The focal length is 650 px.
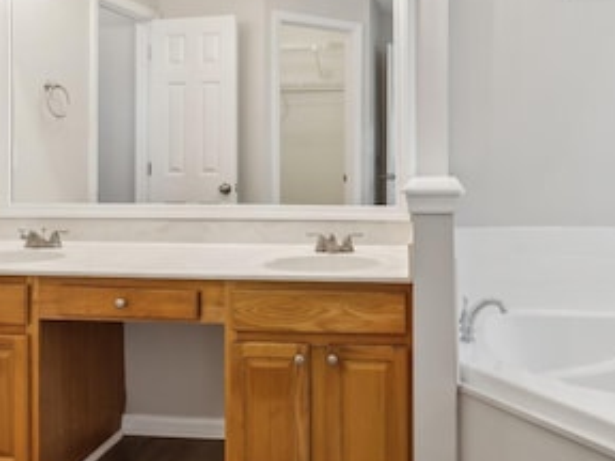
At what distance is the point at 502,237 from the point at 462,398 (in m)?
0.83

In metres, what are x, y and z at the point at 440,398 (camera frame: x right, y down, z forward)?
(0.39, 0.47, 1.89)

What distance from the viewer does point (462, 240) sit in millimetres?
2543

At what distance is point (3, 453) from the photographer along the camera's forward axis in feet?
7.74

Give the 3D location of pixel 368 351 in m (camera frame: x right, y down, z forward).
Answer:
(0.20, 0.36, 2.05)

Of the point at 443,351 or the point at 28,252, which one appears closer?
the point at 443,351

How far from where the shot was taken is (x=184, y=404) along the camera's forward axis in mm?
2865

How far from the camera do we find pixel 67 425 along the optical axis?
251 centimetres

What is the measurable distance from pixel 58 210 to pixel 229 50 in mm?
976

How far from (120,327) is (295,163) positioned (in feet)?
3.26

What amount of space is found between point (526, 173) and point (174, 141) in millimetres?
1426

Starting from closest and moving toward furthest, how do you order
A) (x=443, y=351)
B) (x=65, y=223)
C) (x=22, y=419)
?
(x=443, y=351), (x=22, y=419), (x=65, y=223)

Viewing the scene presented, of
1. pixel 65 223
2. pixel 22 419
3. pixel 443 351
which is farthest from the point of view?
pixel 65 223

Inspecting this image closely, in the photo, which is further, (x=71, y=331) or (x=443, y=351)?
(x=71, y=331)

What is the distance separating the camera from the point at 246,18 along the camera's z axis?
2.58 meters

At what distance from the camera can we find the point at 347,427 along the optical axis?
210 cm

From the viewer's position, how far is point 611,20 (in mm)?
2332

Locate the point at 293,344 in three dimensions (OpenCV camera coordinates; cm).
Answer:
(-3, 35, 210)

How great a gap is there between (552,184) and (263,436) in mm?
1389

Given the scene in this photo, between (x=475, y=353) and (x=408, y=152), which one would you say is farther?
(x=408, y=152)

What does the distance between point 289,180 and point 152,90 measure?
0.67 m

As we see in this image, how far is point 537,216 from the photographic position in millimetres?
2490

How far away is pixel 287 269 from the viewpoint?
2.28 meters
